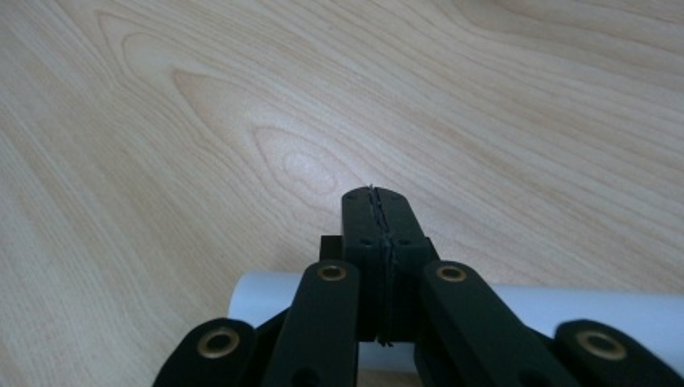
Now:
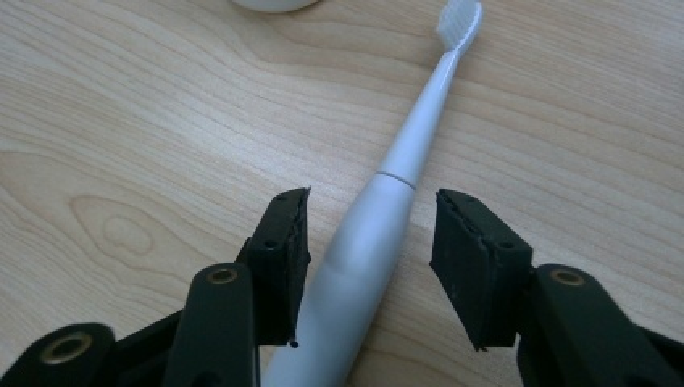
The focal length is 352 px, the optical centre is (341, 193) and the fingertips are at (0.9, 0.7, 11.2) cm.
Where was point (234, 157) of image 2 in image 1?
[437, 114]
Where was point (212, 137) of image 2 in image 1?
[413, 91]
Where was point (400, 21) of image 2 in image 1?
[644, 4]
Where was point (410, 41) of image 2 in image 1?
[655, 25]
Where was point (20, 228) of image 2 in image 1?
[200, 146]
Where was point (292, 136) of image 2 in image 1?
[505, 103]
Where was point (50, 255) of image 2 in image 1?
[225, 177]
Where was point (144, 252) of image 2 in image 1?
[324, 192]
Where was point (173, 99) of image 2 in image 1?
[374, 49]
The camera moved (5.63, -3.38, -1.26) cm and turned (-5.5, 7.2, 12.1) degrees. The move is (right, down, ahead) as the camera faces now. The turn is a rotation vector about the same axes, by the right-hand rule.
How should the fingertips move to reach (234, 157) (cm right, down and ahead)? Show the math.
Match in image 1: (437, 114)
Lens distortion: small
Without the rotation = (437, 114) rotated by (5.5, -7.2, -12.1) degrees = (371, 66)
Shift in x = 371 - 234 = 137 px
Pixels from centre = 371 - 341 = 30 px
Depth = (focal length × move right - pixels from centre × move ahead) / shift = (352 × 5.63 - 30 × (-1.26)) / 137 = (1981.76 - (-37.8)) / 137 = 2019.56 / 137 = 14.7 cm
Right of the camera = (x - centre x) × depth / focal length = (234 - 341) × 14.7 / 352 = -4.5 cm
Down from the camera = (y - centre y) × depth / focal length = (157 - 193) × 14.7 / 352 = -1.5 cm
From the fingertips = (right, down, depth) - fingertips = (-4.5, -1.5, 14.7) - (0.9, 0.7, 11.2) = (-5.4, -2.2, 3.5) cm
Would closing now pinch that exact spot? no
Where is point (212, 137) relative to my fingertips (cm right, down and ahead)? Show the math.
Match in image 1: (413, 91)
Lens distortion: small
Without the rotation = (413, 91) rotated by (5.5, -7.2, -12.1) degrees = (343, 47)
Shift in x = 343 - 212 = 131 px
Pixels from centre = 343 - 341 = 2 px
Depth = (focal length × move right - pixels from centre × move ahead) / shift = (352 × 5.63 - 2 × (-1.26)) / 131 = (1981.76 - (-2.52)) / 131 = 1984.28 / 131 = 15.1 cm
Right of the camera = (x - centre x) × depth / focal length = (212 - 341) × 15.1 / 352 = -5.5 cm
Down from the camera = (y - centre y) × depth / focal length = (137 - 193) × 15.1 / 352 = -2.4 cm
From the fingertips = (right, down, depth) - fingertips = (-5.5, -2.4, 15.1) - (0.9, 0.7, 11.2) = (-6.4, -3.1, 3.9) cm
Would closing now pinch that exact spot? no
